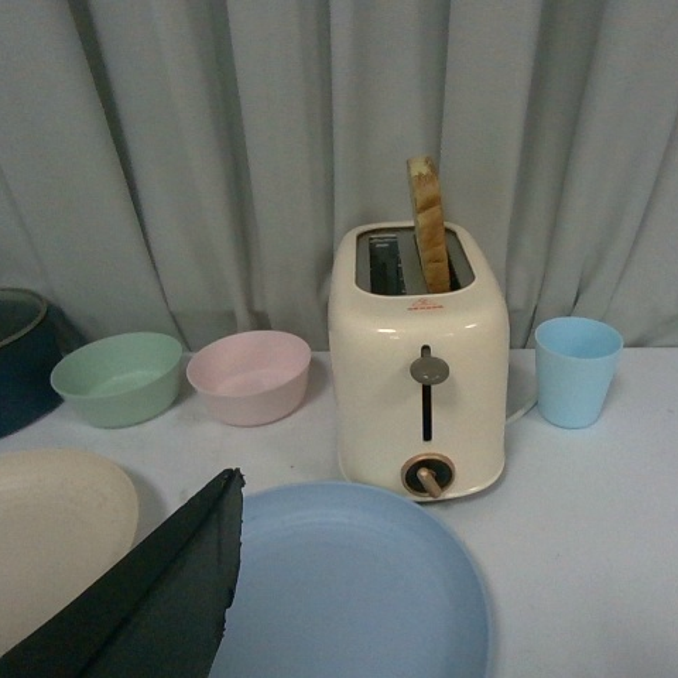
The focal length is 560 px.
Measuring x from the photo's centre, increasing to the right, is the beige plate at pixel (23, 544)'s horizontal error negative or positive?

negative

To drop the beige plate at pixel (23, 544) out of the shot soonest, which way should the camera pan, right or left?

right

